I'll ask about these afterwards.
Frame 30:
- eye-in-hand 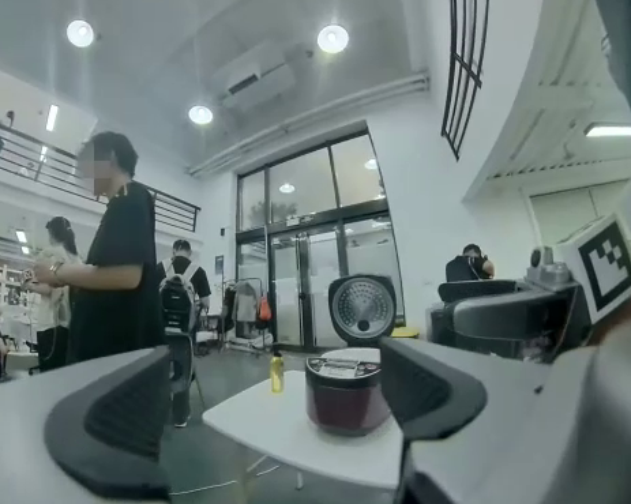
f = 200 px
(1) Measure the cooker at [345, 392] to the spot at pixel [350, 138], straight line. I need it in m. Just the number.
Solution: 4.79
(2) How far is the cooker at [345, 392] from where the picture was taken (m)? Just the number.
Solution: 0.44
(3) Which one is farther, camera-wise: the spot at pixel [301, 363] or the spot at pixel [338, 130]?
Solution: spot at pixel [338, 130]
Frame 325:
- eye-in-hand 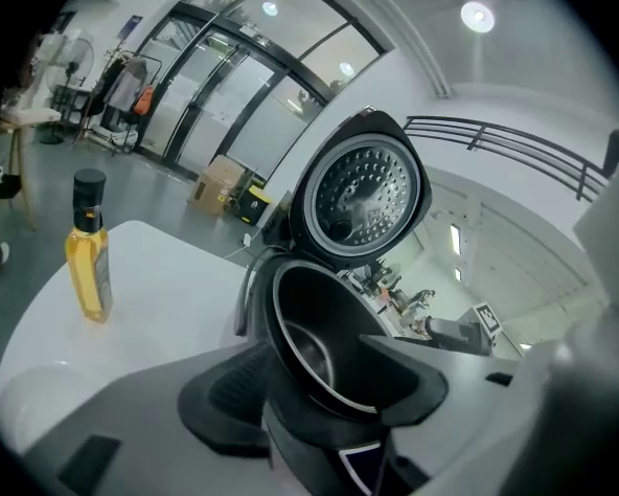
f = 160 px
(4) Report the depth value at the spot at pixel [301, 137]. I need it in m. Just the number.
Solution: 2.48
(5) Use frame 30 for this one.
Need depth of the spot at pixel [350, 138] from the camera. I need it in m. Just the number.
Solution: 4.23
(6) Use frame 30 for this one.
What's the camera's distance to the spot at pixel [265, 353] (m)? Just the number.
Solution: 3.80
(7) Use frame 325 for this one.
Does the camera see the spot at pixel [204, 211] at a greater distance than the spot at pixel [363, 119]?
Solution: Yes
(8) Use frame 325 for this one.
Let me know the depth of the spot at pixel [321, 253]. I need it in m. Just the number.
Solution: 0.30
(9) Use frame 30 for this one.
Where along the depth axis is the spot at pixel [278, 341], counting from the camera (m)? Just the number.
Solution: 4.13
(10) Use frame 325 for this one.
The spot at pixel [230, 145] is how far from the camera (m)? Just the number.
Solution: 2.35
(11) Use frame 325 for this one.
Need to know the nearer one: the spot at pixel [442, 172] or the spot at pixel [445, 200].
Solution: spot at pixel [442, 172]
